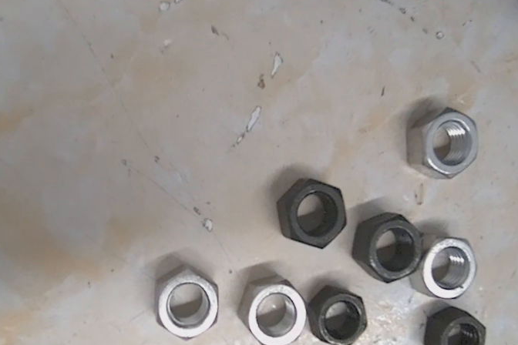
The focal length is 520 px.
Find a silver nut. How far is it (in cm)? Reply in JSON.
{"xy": [442, 139], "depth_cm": 21.4}
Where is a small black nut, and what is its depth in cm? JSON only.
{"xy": [391, 264], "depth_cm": 21.0}
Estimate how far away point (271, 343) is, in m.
0.202
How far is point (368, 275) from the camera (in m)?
0.214
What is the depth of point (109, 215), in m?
0.200
